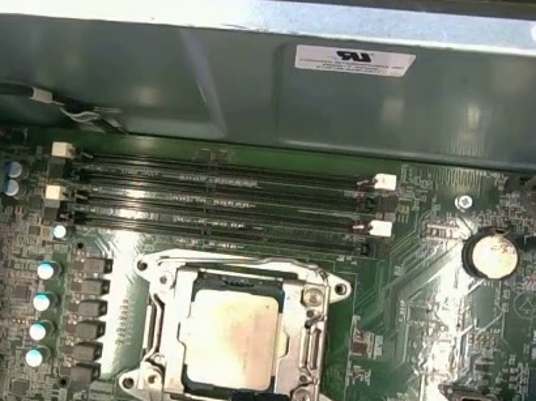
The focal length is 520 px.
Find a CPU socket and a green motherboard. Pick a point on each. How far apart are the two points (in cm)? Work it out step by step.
CPU socket: pixel (234, 323), depth ~ 23.9 cm
Green motherboard: pixel (420, 325), depth ~ 24.1 cm
Offset across the image ~ 8.7 cm
Depth offset = 24.1 - 23.9 = 0.2 cm
Distance = sqrt(offset across the image**2 + depth offset**2) = sqrt(8.7**2 + 0.2**2) = 8.7 cm
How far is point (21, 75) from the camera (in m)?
0.20
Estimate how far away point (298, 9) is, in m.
0.10
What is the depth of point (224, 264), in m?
0.25
